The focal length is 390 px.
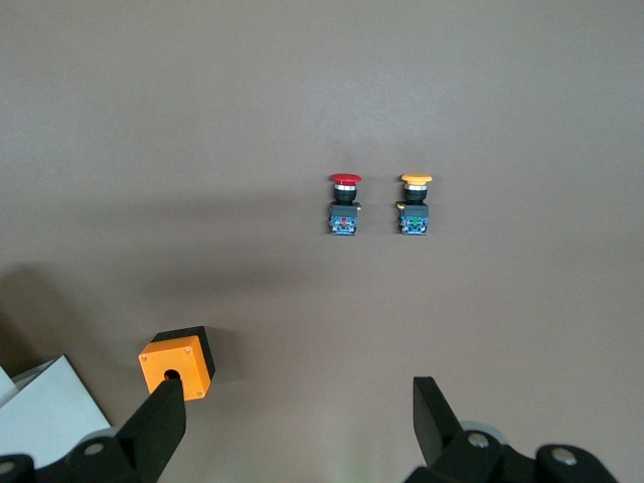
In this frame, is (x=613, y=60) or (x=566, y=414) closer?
(x=613, y=60)

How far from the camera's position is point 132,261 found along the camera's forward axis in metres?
0.536

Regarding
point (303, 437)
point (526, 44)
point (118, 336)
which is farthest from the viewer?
point (303, 437)

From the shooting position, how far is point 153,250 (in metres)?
0.534

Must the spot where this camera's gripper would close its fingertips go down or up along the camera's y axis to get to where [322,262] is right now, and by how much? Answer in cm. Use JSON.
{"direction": "up", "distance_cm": 3.3}

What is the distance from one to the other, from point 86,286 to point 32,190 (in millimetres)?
144

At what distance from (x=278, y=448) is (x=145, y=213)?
1.354 feet

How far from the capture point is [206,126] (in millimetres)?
498

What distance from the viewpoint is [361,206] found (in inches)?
20.73

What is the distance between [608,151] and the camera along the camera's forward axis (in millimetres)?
518

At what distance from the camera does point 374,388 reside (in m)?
0.595

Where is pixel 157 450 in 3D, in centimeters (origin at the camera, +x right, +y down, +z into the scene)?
(-5.4, 6.7, 12.5)

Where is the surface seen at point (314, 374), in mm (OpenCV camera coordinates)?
(-15, 198, 585)

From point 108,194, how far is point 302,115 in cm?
27.8

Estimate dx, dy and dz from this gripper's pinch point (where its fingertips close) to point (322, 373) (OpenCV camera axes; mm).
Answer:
(8, 137, 422)

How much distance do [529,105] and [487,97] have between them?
0.058m

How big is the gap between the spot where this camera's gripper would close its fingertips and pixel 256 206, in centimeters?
38.4

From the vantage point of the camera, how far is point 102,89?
48.4 centimetres

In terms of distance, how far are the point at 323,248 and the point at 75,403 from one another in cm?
41.2

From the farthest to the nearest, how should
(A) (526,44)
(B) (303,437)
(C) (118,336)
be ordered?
(B) (303,437) → (C) (118,336) → (A) (526,44)

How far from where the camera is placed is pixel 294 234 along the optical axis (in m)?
0.534

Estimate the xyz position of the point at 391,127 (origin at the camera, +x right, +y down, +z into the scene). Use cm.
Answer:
(8.7, -15.0, 50.3)

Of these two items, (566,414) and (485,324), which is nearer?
(485,324)

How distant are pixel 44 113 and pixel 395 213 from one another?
470 mm

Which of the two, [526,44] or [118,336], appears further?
[118,336]

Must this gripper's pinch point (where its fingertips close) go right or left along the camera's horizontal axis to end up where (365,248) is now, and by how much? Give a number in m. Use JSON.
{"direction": "right", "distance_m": 0.068}

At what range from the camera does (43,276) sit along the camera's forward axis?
537 millimetres
